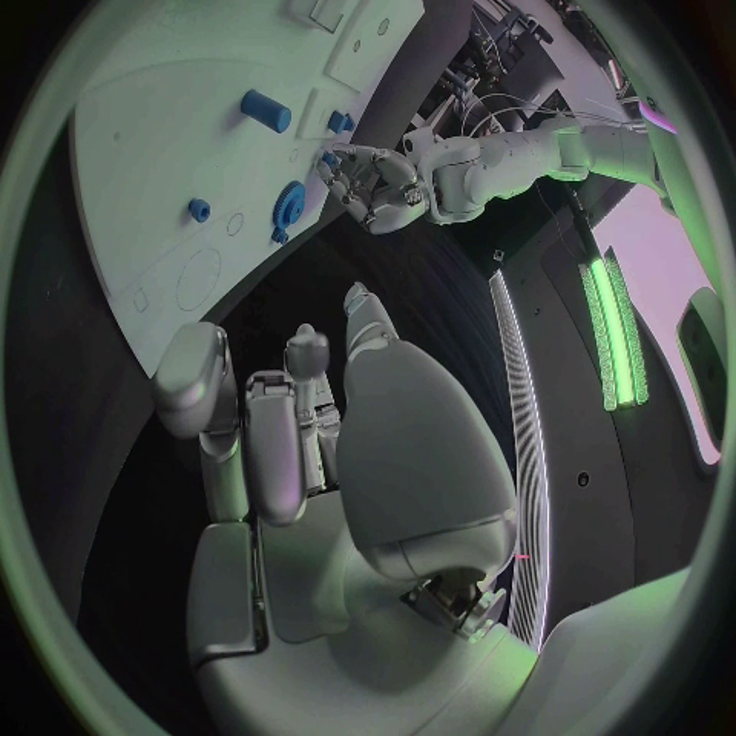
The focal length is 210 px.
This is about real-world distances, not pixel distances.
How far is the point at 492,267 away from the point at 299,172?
11.134 ft

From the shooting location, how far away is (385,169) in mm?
226

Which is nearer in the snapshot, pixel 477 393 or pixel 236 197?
pixel 236 197

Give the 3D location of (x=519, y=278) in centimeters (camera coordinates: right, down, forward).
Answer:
(222.9, -102.1, 232.7)

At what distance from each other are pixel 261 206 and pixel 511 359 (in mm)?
2632

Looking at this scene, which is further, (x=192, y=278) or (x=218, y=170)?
(x=192, y=278)

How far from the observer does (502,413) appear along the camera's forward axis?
1.565m

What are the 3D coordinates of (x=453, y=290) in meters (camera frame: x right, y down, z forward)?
(0.789, -0.539, 1.645)

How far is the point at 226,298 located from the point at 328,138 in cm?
24.6

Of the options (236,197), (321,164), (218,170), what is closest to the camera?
(218,170)

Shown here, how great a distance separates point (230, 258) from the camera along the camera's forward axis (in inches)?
8.35

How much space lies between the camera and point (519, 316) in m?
2.168

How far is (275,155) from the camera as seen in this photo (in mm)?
168

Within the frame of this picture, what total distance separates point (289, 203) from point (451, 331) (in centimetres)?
133.8

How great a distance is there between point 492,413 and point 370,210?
1.616 m

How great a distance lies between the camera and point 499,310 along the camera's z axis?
8.154 ft

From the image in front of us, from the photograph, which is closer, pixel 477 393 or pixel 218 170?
pixel 218 170

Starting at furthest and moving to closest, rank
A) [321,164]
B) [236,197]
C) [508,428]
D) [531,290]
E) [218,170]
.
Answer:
[531,290] > [508,428] > [321,164] > [236,197] > [218,170]

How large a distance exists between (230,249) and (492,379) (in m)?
1.958

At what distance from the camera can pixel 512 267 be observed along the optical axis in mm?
2473

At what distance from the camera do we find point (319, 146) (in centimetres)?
22.5

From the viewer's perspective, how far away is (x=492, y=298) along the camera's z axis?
265.3 cm

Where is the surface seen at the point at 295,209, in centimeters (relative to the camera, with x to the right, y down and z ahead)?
(-9.6, -18.2, 25.4)
